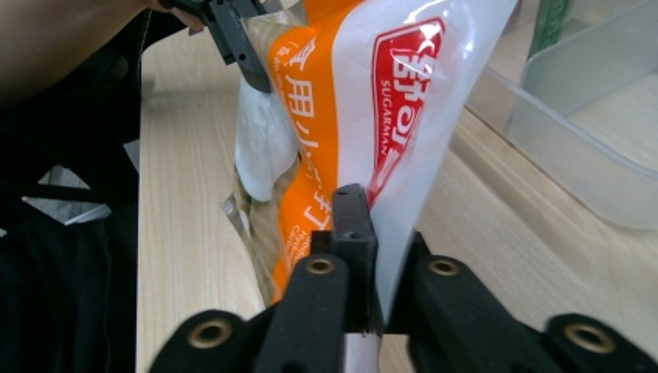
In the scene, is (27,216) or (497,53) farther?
(27,216)

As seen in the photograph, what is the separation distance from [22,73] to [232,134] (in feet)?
0.71

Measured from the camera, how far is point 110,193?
48.0 centimetres

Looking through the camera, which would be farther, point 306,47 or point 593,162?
point 593,162

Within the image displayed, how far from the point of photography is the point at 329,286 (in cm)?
6.3

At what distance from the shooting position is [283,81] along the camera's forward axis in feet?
0.39

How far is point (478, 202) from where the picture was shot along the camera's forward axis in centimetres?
19.6

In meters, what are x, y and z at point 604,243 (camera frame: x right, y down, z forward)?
(0.135, 0.028, 0.164)

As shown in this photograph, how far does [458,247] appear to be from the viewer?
18.3cm

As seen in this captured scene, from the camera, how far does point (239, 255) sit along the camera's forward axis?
0.22 meters

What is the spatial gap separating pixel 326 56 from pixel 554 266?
0.492 feet

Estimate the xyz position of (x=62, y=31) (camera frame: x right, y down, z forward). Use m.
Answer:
(-0.241, -0.140, 0.304)

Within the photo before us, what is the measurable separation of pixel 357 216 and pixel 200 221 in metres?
0.19

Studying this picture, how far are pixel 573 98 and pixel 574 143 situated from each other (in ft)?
0.25

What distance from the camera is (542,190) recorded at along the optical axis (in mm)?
189

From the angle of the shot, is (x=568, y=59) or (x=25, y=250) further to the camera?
(x=25, y=250)

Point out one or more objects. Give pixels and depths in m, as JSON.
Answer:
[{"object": "bag", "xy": [388, 94], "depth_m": 0.094}]

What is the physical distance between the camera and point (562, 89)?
0.20m
